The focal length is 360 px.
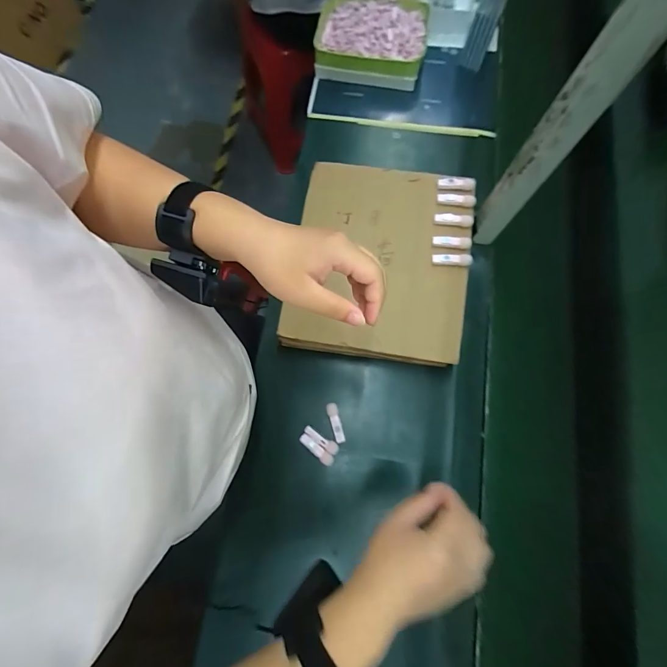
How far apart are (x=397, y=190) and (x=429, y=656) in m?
0.791

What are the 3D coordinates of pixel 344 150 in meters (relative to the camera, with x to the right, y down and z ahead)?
(0.025, -0.402, 0.781)

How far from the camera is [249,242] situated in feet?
0.944

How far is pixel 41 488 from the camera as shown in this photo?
0.173 m

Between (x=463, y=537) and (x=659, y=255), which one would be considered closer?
(x=463, y=537)

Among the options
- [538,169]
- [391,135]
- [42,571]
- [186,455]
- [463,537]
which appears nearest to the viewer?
[42,571]

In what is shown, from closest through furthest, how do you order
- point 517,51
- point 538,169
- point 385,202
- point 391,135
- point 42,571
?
point 42,571
point 538,169
point 385,202
point 391,135
point 517,51

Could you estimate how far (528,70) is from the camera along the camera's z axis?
1209 mm

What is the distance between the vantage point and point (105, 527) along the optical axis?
198 millimetres

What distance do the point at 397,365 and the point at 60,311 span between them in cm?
53.3

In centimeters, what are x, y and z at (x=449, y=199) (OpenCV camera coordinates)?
(20.4, -23.5, 62.6)

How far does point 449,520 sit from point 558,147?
461 millimetres

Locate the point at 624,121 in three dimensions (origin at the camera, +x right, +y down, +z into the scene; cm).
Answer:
(45.3, -33.1, 55.6)

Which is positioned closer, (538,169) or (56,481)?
(56,481)

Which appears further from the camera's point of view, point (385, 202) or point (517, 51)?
point (517, 51)

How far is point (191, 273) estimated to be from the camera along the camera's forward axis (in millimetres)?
317

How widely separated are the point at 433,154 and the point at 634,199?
372 millimetres

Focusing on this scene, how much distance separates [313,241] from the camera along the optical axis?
0.900ft

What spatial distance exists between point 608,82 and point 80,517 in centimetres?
57.0

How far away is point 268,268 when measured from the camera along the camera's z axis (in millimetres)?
288

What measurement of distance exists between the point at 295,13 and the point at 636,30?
104.2cm

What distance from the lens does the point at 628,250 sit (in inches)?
25.40

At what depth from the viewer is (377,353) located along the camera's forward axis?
590 mm
